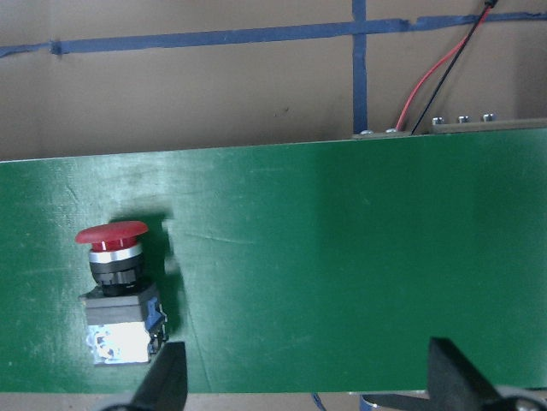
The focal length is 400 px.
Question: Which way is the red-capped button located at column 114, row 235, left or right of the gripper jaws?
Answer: Relative to my fingers, the red-capped button located at column 114, row 235 is on my left.

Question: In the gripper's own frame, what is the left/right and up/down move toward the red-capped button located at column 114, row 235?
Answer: The in-plane displacement from the gripper axis to the red-capped button located at column 114, row 235 amounts to 0.104 m to the left and 0.033 m up.

